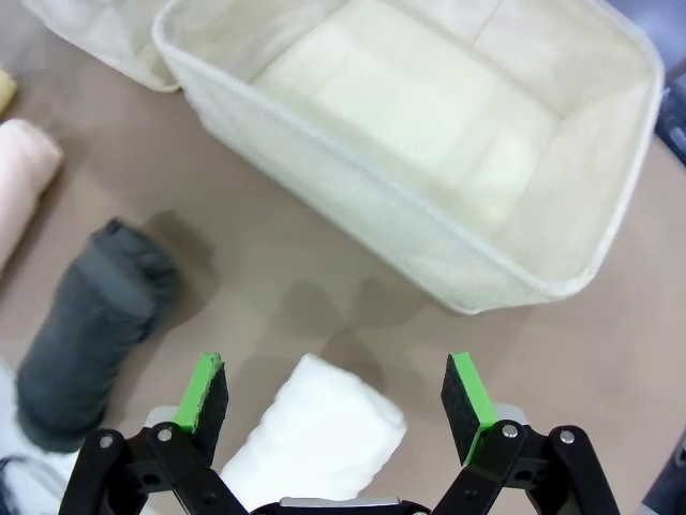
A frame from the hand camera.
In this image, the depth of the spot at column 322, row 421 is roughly 212mm.
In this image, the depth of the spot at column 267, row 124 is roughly 195mm.
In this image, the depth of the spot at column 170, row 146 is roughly 299mm.
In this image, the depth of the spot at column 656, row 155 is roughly 300mm.
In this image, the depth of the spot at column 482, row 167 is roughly 293mm.
